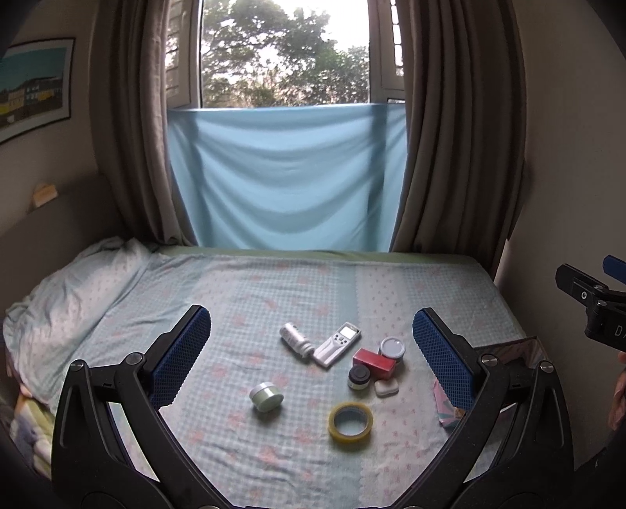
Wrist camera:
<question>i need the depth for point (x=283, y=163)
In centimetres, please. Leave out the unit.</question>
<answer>108.4</answer>
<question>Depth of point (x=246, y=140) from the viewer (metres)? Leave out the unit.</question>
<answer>1.045</answer>
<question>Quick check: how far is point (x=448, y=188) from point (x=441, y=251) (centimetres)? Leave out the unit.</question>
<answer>31.0</answer>
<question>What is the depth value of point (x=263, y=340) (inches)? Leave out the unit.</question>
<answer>25.1</answer>
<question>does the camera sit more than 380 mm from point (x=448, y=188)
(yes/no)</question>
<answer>yes</answer>
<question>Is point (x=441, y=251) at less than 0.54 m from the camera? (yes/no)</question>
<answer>no</answer>
